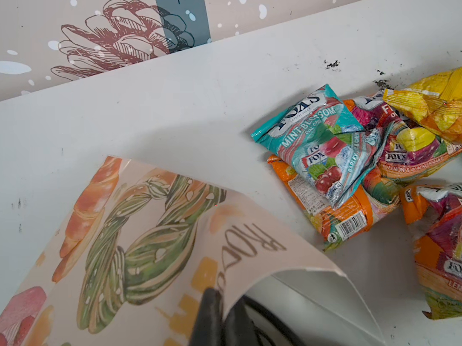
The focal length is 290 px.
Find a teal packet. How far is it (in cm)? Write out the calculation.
Position in the image: (315, 134)
Edges: (287, 108), (364, 174)
Apparent size = sqrt((364 - 287)**2 + (174 - 108)**2) = 101 px
Actual size ~ 12.7 cm
Distance = focal length * actual size / apparent size = 290 * 12.7 / 101 = 36.5 cm
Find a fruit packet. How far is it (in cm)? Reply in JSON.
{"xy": [460, 272], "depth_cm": 26.6}
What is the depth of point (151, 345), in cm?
10.7
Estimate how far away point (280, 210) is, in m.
0.379
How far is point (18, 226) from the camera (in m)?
0.396
